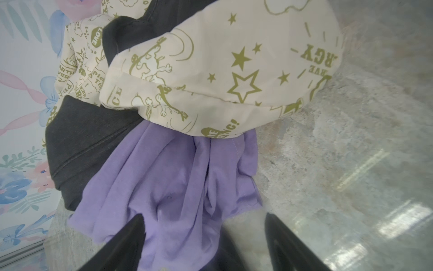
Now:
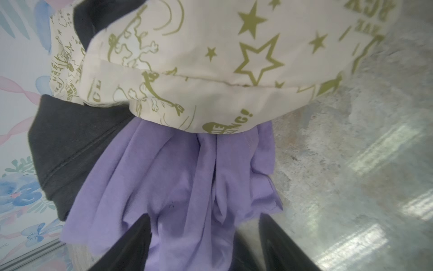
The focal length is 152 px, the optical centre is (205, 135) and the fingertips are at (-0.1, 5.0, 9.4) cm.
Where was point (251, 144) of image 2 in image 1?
[238, 148]
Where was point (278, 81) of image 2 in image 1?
[257, 101]
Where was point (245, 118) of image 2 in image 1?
[233, 126]
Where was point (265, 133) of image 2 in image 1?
[250, 141]
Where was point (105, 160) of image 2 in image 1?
[118, 153]
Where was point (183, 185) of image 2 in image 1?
[181, 180]
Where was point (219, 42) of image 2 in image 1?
[218, 70]
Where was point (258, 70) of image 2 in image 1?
[244, 92]
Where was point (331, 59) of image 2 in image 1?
[292, 89]
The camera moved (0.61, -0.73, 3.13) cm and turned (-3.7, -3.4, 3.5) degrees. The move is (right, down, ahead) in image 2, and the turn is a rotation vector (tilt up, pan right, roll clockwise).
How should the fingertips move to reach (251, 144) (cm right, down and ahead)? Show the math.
Same point in image 1: (238, 148)
Lens distortion: small
Without the rotation = (238, 148) rotated by (3.7, 3.4, -3.5) degrees = (248, 136)
Shift in y = 136 - 144 = -8 px, too small to triangulate
Estimated depth: about 15.0 cm
Right of the camera = (x - centre x) * depth / focal length = (251 - 205) * 15.0 / 152 = 4.5 cm
Down from the camera = (y - centre y) * depth / focal length = (144 - 135) * 15.0 / 152 = 0.9 cm
From the fingertips = (right, down, depth) - fingertips = (4.5, 0.9, 15.0) - (-0.1, 5.0, 9.4) = (4.6, -4.1, 5.6) cm
Is that point where the fingertips would close? no
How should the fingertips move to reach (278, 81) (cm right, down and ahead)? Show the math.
Same point in image 1: (257, 101)
Lens distortion: small
Without the rotation = (257, 101) rotated by (3.7, 3.4, -3.5) degrees = (266, 86)
Shift in x = 266 - 278 = -12 px
Pixels from centre = 266 - 205 = 61 px
Depth = (focal length * move right - pixels from centre * move ahead) / shift = (152 * 0.61 - 61 * 3.13) / (-12) = (92.72 - 190.93) / (-12) = -98.21 / (-12) = 8.2 cm
Right of the camera = (x - centre x) * depth / focal length = (278 - 205) * 8.2 / 152 = 3.9 cm
Down from the camera = (y - centre y) * depth / focal length = (81 - 135) * 8.2 / 152 = -2.9 cm
From the fingertips = (right, down, depth) - fingertips = (3.9, -2.9, 8.2) - (-0.1, 5.0, 9.4) = (4.0, -7.9, -1.2) cm
Is that point where the fingertips would close? no
